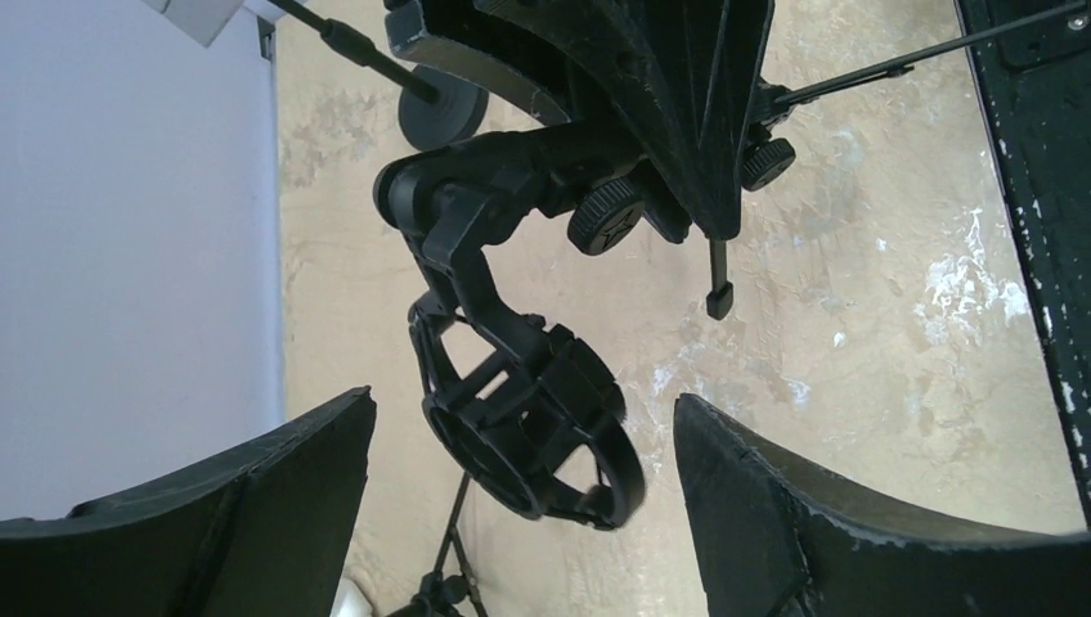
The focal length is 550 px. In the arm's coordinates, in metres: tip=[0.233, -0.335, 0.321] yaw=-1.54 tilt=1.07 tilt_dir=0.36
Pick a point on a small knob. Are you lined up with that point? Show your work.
Small knob: at (607, 212)
Where the gripper would land if it went straight down: (750, 395)
Gap right in the image ~ 0.026 m (measured parallel to the ground, though from here the point appears left of the landing spot)
Gap up in the image ~ 0.047 m
Image right, in the arm's axes = (cos(yaw), sin(yaw)) = (cos(-1.54), sin(-1.54)) = (0.031, -1.000)
Image up, in the arm's axes = (-sin(yaw), cos(yaw)) = (1.000, 0.031)
Move = gap right * image right + gap up * image up = 0.026 * (0.031, -1.000) + 0.047 * (1.000, 0.031) = (0.048, -0.025) m
Target = tip + move = (0.233, -0.335) + (0.048, -0.025) = (0.281, -0.360) m
Distance to move = sqrt(0.048**2 + (-0.025)**2) = 0.054 m
Lined up (within 0.02 m)? 0.054 >= 0.02, so no
